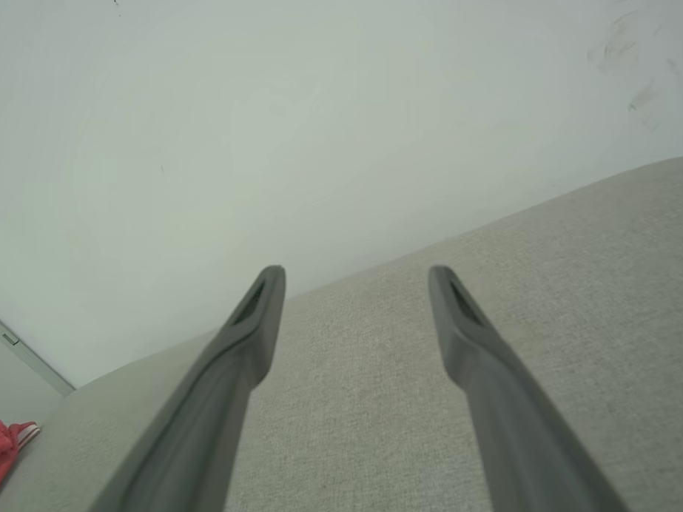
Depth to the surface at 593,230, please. 345 mm
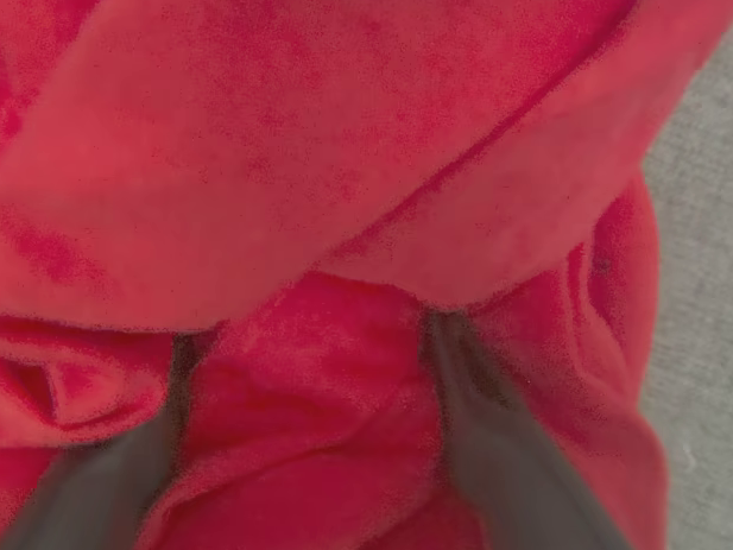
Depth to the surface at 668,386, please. 109 mm
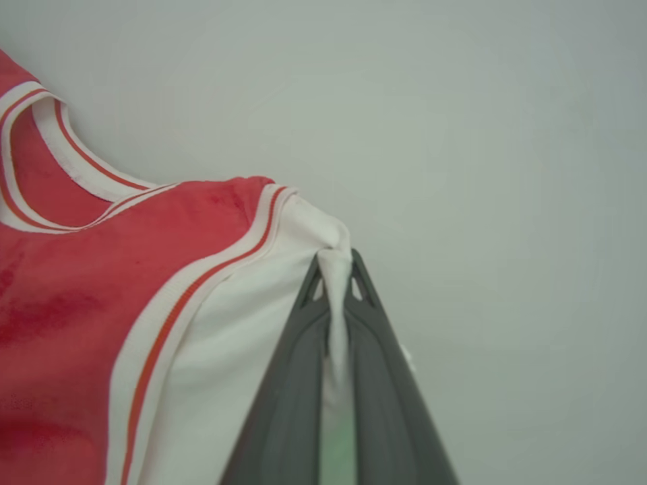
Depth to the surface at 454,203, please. 206 mm
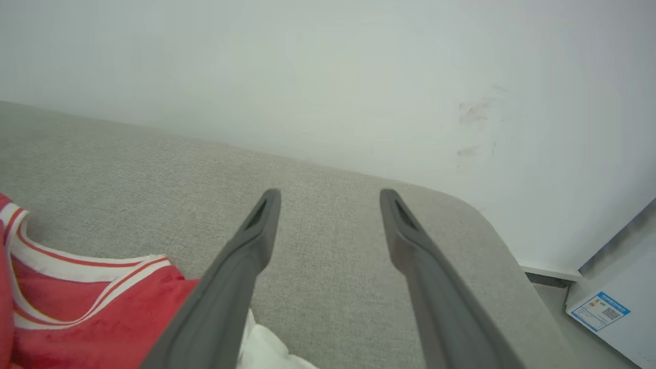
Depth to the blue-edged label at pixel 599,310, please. 656 mm
